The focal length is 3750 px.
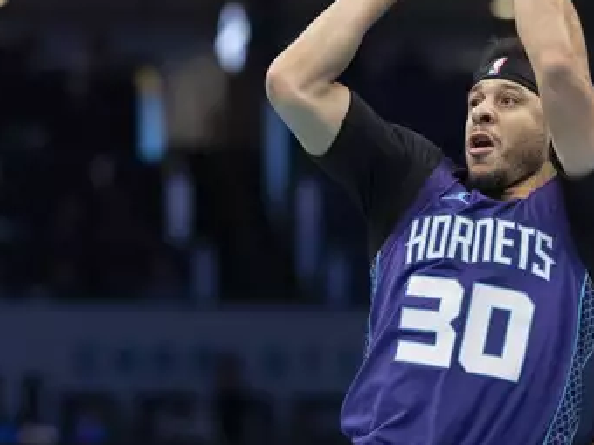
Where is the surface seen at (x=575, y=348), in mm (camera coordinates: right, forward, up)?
(620, 8357, -280)

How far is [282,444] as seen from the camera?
2347cm

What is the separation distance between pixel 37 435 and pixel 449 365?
1578 centimetres

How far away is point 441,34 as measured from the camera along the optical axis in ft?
137

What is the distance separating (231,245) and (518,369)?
18675mm

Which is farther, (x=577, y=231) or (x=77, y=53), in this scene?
(x=77, y=53)

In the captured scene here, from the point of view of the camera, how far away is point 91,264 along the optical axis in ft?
83.2

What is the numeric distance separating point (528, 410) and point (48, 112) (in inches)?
833

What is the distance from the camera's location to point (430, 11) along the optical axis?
40.6 metres

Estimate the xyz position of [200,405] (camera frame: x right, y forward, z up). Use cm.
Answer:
(-62, 2405, -118)

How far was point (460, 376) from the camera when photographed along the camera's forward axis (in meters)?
8.22

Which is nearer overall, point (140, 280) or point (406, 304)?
point (406, 304)

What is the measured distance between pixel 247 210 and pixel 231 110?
7176 mm

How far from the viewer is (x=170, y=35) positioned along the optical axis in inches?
1729

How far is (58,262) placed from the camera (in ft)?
82.7

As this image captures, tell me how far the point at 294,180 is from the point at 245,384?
5452 millimetres

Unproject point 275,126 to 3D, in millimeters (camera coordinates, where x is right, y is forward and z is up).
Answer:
(-187, 32065, 823)

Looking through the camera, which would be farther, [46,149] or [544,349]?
[46,149]

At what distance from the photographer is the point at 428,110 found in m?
28.8

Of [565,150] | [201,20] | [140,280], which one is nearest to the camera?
[565,150]

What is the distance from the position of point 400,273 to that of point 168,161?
19812mm

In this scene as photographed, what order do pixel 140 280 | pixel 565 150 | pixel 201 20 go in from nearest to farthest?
pixel 565 150 < pixel 140 280 < pixel 201 20

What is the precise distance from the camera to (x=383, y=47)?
40.9 meters
